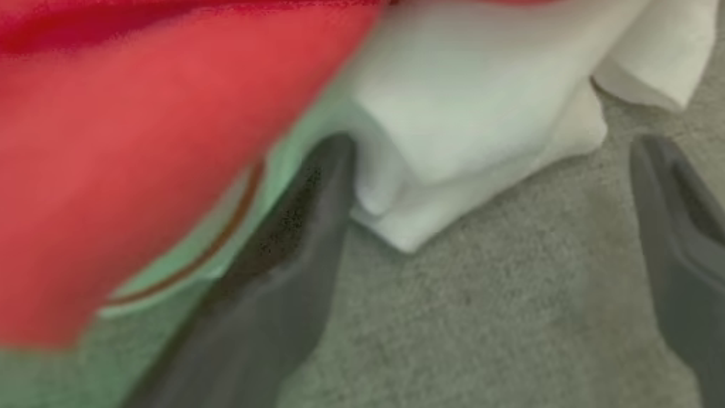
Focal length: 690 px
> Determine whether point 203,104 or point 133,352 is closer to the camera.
The closer one is point 203,104.
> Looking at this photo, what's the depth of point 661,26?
That's 112 mm.
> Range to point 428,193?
It's about 99 mm away.
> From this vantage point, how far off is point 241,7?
79 mm, roughly.
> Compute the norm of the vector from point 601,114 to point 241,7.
About 64 mm, straight-line.
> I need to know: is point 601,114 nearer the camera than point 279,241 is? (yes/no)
no
